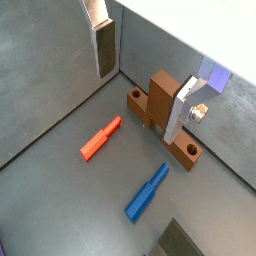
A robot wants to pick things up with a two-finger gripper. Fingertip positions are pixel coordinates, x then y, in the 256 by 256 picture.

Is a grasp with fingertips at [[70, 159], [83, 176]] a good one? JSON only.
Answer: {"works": false, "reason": "misses"}

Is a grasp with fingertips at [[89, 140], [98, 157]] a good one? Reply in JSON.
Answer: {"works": true}

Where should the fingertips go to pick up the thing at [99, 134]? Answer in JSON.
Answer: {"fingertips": [[89, 135], [108, 152]]}

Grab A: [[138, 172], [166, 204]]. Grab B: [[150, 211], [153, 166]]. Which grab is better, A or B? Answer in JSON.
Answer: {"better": "A", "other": "slips"}

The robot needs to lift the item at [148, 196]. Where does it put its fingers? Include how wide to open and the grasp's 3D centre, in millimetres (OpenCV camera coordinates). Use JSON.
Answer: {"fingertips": [[139, 181], [157, 204]], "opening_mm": 44, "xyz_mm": [42, 85, 281]}

